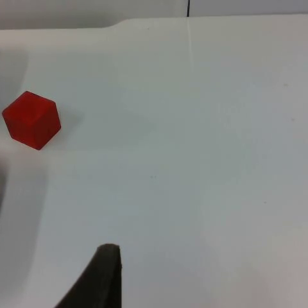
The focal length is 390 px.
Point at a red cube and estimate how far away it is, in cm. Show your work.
Pixel: (31, 119)
Endpoints: (13, 138), (51, 100)
Size in pixels = sqrt((51 - 13)^2 + (138 - 100)^2) = 54 px
True size ≈ 7.5 cm
Depth = focal length * true size / size in pixels = 390 * 7.5 / 54 = 54.2 cm
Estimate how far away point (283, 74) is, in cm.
61.2
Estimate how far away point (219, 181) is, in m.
0.48
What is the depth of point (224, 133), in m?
0.53
